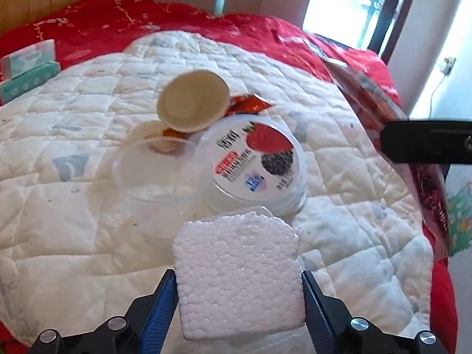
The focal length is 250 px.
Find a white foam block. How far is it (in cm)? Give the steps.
Position in the image: (239, 274)
Edge pixels: (177, 282), (301, 268)
Apparent span = sqrt((301 - 177)^2 + (282 - 268)^2) = 125 px
True span: about 5.8 cm
Depth = focal length * true span / apparent span = 250 * 5.8 / 125 = 11.6 cm
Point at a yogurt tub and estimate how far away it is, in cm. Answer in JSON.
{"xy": [257, 162], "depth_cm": 18.6}
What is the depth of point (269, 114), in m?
0.336
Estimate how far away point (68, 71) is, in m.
0.372
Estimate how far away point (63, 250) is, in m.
0.145
